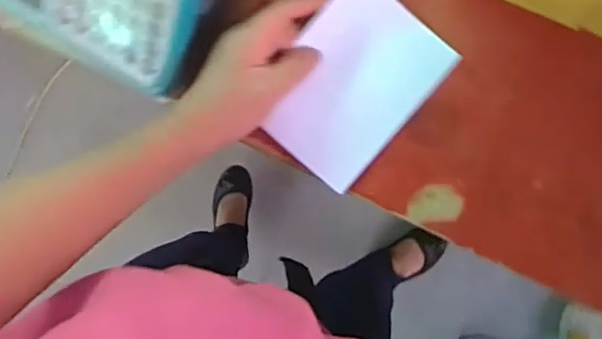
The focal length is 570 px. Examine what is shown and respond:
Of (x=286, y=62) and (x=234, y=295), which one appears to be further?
(x=286, y=62)

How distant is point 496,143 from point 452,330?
1017 millimetres

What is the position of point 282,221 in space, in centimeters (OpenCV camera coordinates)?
(-3.9, 11.7, 134.7)

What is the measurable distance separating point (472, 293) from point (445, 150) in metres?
0.966

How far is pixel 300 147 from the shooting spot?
1.545ft

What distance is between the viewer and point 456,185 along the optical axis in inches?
17.90

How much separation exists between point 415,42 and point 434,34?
0.74 inches

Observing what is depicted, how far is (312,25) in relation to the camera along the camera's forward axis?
1.482 feet

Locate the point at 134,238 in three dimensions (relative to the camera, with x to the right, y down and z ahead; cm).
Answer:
(-35.1, 14.4, 130.8)

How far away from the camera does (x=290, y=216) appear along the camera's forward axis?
1337mm

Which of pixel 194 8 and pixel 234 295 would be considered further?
pixel 194 8

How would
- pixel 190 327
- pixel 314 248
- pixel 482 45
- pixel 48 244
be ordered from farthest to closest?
pixel 314 248 → pixel 482 45 → pixel 48 244 → pixel 190 327

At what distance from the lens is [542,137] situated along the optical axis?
427mm

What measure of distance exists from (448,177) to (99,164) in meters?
0.258

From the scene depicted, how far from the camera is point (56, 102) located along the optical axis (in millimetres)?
1631

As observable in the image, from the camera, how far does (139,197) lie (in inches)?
16.87

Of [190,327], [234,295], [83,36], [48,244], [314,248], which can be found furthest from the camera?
[314,248]

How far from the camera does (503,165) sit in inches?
17.40

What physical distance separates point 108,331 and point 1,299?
0.106 meters

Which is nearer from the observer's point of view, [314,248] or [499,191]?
[499,191]

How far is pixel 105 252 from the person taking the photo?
127.0 centimetres

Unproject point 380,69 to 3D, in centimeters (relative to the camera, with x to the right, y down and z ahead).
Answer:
(6.5, -8.1, 45.5)

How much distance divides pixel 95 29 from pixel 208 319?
28.6 centimetres
